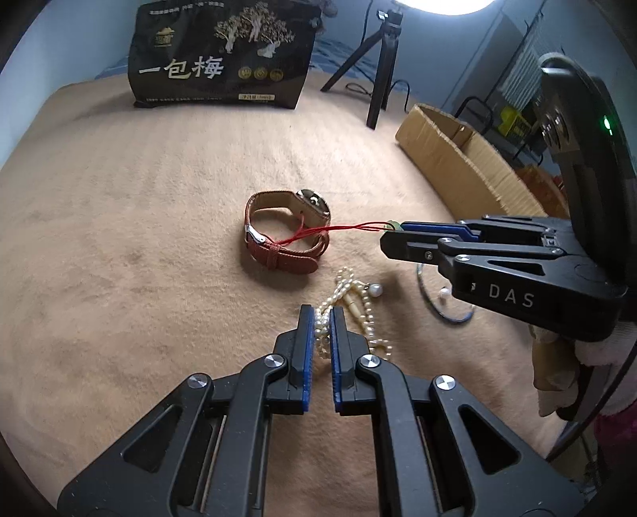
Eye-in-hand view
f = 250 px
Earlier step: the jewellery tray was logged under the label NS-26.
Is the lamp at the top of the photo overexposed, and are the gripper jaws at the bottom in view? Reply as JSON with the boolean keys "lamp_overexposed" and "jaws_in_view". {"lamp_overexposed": true, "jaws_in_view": true}
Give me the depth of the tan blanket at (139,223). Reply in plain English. The z-distance from the camera to the tan blanket at (139,223) is 5.4 inches.
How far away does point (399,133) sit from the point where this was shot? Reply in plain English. Along the camera's viewing axis, point (399,133) is 11.7 inches out.
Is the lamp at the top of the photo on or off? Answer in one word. On
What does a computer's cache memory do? It keeps frequently used data close to the processor so it can be reached faster.
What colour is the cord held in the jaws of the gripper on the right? Red
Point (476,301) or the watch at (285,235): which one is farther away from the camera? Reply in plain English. Looking at point (476,301) and the watch at (285,235), the one further back is the watch at (285,235).
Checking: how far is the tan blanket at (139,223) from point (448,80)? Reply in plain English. In the real scene, the tan blanket at (139,223) and point (448,80) are separated by 90.0 inches, point to point.
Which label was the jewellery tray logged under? NS-26
